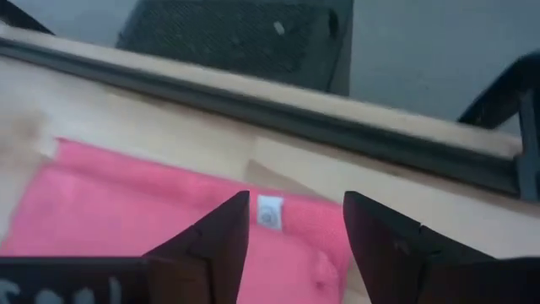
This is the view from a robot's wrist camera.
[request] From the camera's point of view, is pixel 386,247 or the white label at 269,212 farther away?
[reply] white label at 269,212
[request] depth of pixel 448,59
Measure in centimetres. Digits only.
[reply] 108.7
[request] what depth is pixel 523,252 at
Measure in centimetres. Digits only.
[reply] 17.2
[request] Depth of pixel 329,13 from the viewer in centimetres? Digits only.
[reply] 57.9
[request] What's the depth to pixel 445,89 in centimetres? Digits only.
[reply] 105.1
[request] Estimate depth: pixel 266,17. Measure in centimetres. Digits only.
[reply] 62.5
